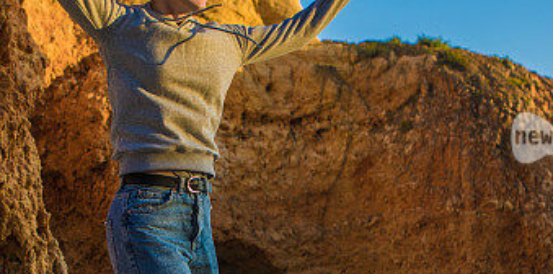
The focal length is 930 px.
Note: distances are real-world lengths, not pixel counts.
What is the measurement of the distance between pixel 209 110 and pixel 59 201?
6.98 meters

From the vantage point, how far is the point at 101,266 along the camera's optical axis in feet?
34.1

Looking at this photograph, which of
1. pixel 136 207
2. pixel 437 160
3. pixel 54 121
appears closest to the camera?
pixel 136 207

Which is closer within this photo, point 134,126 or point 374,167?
point 134,126

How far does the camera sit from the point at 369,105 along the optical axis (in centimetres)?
1288

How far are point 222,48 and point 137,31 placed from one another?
1.10 feet

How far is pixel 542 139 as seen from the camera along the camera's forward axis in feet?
41.2

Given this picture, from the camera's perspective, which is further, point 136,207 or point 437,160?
point 437,160

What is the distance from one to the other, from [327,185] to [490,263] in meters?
2.36

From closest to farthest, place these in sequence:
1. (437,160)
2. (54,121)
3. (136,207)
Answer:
(136,207), (54,121), (437,160)

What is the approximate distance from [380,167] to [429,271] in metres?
1.50

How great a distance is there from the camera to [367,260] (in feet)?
40.7

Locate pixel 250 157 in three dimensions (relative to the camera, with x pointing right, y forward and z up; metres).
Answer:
(-0.36, 12.70, -0.28)

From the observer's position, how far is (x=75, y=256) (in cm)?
1017

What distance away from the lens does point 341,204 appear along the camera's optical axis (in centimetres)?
1260

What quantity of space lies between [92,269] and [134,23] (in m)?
7.42

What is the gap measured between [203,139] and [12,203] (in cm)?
235

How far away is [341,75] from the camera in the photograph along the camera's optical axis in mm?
13142

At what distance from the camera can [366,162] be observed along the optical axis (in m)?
12.6

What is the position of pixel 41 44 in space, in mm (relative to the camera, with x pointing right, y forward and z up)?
(-2652, 10342, 1041)

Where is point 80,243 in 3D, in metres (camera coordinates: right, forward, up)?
(-2.17, 10.19, -1.19)

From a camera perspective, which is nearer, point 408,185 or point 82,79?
point 82,79

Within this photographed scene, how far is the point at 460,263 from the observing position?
1192 centimetres
